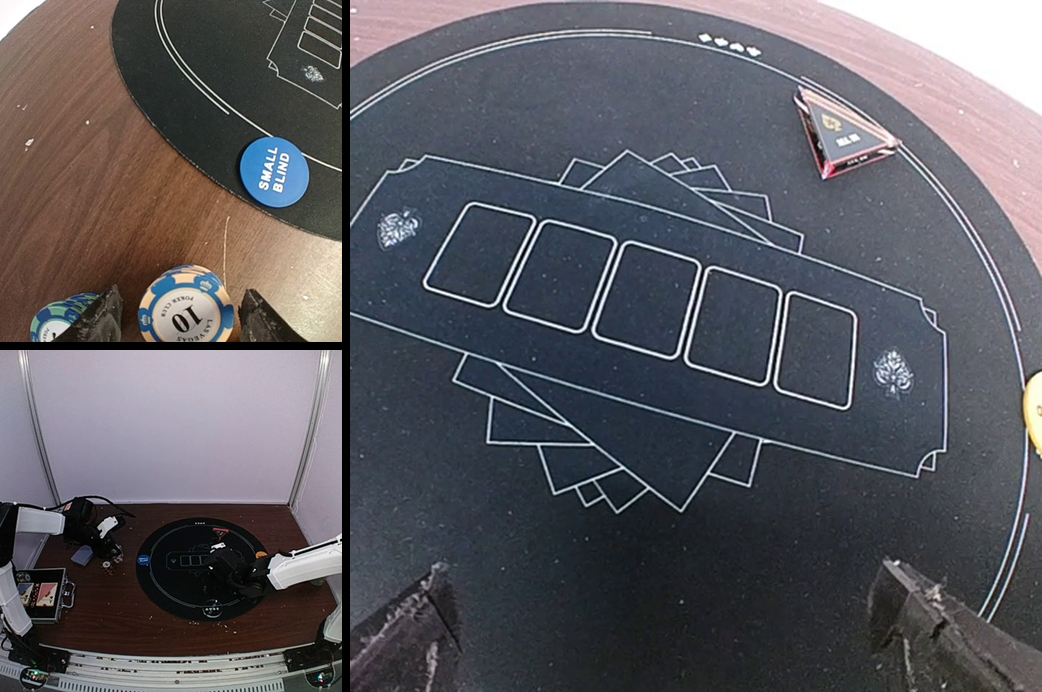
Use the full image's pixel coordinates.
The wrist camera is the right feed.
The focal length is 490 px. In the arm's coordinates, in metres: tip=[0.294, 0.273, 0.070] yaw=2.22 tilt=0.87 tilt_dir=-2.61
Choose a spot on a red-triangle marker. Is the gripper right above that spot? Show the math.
Red-triangle marker: pixel (843, 131)
Spot straight below the gripper: (646, 590)
Error right in the image ≈ 0.109 m
Error up in the image ≈ 0.220 m
Image right, in the arm's axes = (cos(yaw), sin(yaw)) = (cos(2.22), sin(2.22)) = (-0.605, 0.797)
Image up, in the arm's axes = (-sin(yaw), cos(yaw)) = (-0.797, -0.605)
Move = error right × image right + error up × image up = 0.109 × (-0.605, 0.797) + 0.220 × (-0.797, -0.605) = (-0.241, -0.046) m
Target = tip + move = (0.294, 0.273) + (-0.241, -0.046) = (0.053, 0.227) m
Length of the move = √((-0.241)² + (-0.046)²) = 0.245 m
Lined up (within 0.02 m)? 0.245 ≥ 0.02, so no
